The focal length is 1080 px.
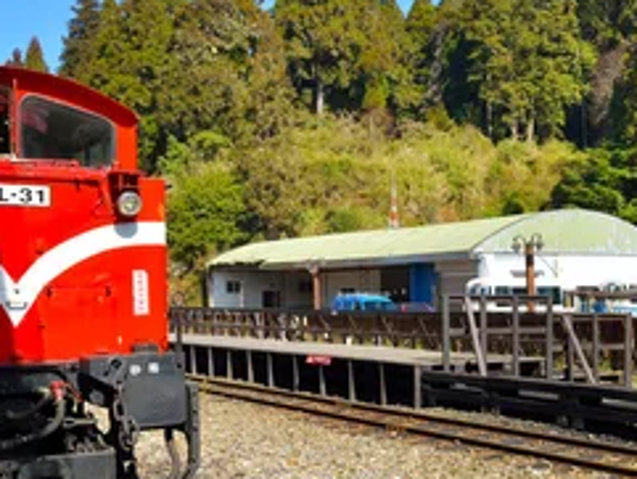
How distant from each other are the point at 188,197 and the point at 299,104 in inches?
690

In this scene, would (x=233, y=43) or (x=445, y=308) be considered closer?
(x=445, y=308)

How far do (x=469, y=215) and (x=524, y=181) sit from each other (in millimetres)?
4561

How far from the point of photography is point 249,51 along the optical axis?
73.3 m

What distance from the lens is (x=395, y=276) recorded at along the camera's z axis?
38.7 metres

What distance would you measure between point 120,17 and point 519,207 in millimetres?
30104

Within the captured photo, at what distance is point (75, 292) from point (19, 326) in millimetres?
456

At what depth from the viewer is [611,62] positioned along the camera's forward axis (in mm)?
75754

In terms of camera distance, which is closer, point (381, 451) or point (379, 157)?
point (381, 451)

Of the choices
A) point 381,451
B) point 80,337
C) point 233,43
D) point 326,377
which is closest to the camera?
point 80,337

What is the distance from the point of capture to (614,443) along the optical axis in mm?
11617

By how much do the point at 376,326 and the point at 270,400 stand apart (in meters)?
5.72

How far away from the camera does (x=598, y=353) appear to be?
1525 centimetres

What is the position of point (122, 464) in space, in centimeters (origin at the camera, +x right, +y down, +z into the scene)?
(-137, 159, 781)

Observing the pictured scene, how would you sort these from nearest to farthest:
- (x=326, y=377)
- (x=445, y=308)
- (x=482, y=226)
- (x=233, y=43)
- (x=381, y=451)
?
(x=381, y=451)
(x=445, y=308)
(x=326, y=377)
(x=482, y=226)
(x=233, y=43)

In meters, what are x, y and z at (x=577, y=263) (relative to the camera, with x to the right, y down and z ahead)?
(8.32, 0.75, 34.12)

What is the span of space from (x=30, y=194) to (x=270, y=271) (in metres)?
38.3

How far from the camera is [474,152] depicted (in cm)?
6917

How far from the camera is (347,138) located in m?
68.9

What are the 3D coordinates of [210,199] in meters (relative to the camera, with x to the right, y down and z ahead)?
(-5.50, -2.02, 57.39)

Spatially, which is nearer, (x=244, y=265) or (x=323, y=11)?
(x=244, y=265)

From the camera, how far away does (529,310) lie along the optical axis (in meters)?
17.6

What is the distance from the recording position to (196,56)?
225 feet
